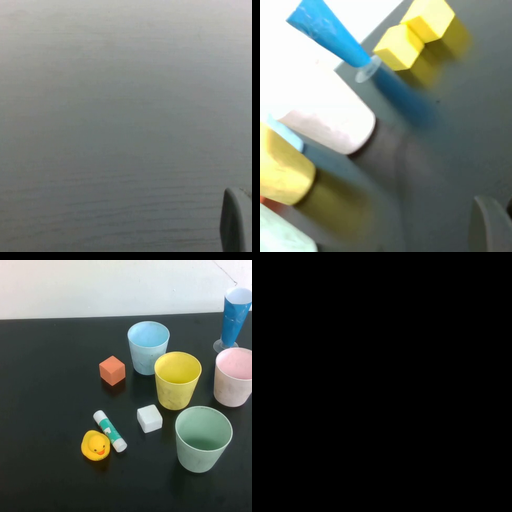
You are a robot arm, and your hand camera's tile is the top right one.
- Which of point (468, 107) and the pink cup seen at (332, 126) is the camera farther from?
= pink cup seen at (332, 126)
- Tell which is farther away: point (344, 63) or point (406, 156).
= point (344, 63)
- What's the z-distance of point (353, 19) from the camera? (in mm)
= 567
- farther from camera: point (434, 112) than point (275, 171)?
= no
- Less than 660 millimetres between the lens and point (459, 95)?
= yes
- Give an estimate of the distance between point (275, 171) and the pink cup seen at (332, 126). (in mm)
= 89
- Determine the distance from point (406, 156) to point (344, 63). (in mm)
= 323
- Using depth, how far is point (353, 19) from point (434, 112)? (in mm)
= 354
